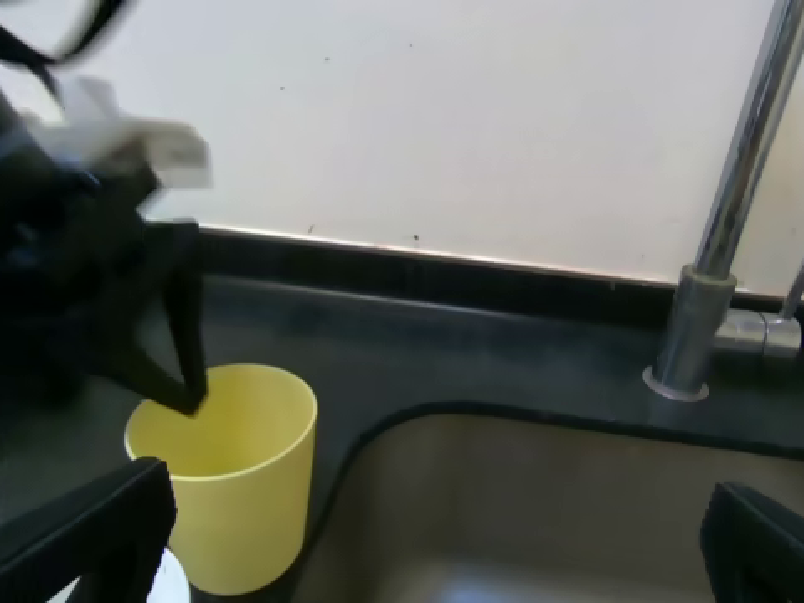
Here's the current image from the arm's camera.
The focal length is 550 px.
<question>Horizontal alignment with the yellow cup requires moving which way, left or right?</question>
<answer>left</answer>
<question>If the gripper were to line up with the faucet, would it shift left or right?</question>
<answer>right</answer>
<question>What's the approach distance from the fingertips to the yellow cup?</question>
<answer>approx. 13.7 cm</answer>
